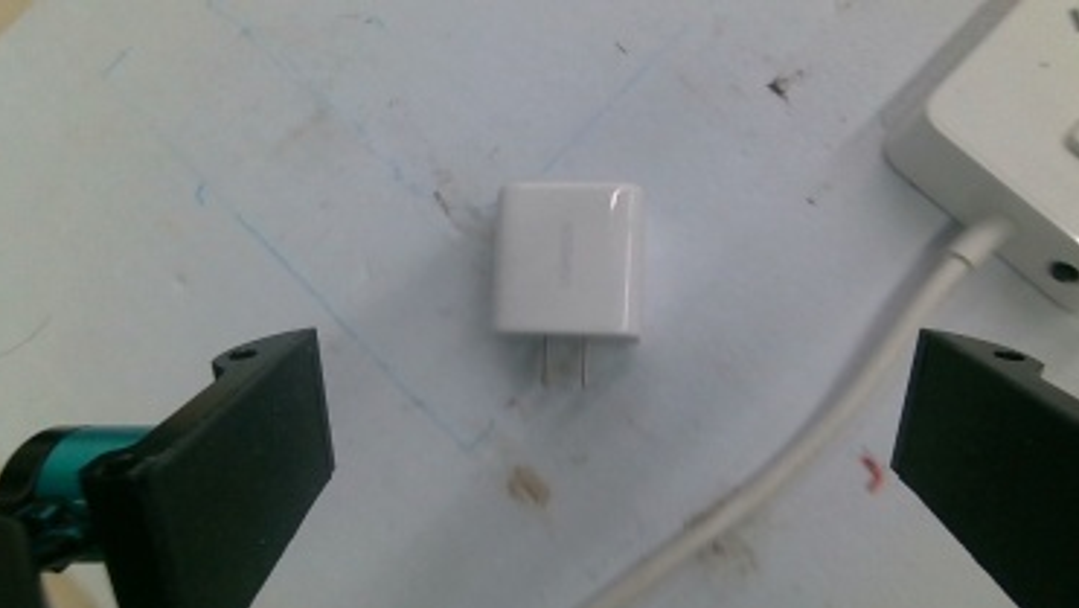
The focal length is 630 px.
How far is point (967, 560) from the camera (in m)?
0.200
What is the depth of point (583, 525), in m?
0.212
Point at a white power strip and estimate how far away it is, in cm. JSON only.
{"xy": [1033, 144], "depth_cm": 18.4}
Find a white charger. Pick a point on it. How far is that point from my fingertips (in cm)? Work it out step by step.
Where the fingertips would meet: pixel (609, 391), depth: about 11.4 cm
White charger: pixel (571, 237), depth: about 19.7 cm
Ahead = object depth - fingertip depth = 19.7 - 11.4 = 8.3 cm
Right of the fingertips: about -0.5 cm
Down from the fingertips: about -4.2 cm
Distance = sqrt(ahead^2 + right^2 + down^2) = sqrt(8.3^2 + (-0.5)^2 + (-4.2)^2) = 9.3 cm
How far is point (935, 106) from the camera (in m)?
0.188
